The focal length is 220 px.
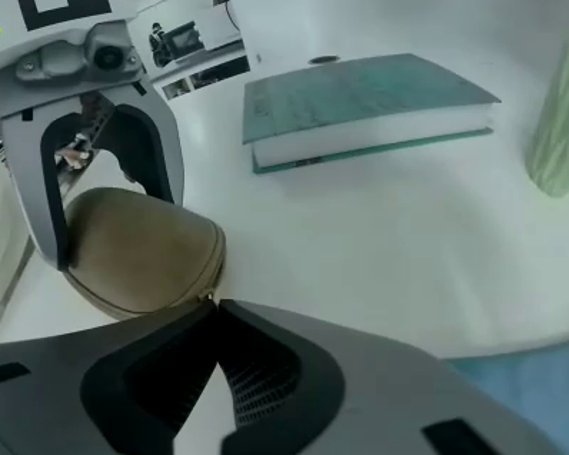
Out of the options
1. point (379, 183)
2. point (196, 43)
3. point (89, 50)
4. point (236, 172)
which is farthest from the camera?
point (196, 43)

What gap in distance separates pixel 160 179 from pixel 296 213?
101 mm

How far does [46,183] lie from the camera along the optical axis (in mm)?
68

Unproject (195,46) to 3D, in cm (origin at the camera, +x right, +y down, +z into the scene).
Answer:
(-49.3, -111.5, 97.2)

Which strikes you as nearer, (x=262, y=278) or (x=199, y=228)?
(x=199, y=228)

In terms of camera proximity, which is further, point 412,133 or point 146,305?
point 412,133

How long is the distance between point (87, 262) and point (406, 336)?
171mm

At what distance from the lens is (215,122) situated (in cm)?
27.9

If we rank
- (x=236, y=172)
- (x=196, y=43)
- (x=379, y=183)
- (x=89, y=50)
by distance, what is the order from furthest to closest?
(x=196, y=43) > (x=236, y=172) > (x=379, y=183) > (x=89, y=50)

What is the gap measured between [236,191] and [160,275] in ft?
0.350

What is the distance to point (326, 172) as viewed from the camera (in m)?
0.182

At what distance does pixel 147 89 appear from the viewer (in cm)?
11.3

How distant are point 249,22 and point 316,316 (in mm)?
813

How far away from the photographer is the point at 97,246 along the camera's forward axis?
0.090 metres

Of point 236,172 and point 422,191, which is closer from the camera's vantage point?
point 422,191

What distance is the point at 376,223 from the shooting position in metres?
0.147

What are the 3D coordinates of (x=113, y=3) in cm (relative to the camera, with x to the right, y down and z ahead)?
(-8.8, -12.7, 5.7)

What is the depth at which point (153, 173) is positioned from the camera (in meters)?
0.132

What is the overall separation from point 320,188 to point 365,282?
0.259 feet

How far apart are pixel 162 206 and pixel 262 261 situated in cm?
7.2

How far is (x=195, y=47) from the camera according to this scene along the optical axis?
3.212 feet

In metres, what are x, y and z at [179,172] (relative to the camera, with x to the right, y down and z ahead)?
(-0.076, -0.040, 0.142)

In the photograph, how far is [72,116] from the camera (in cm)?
7.4
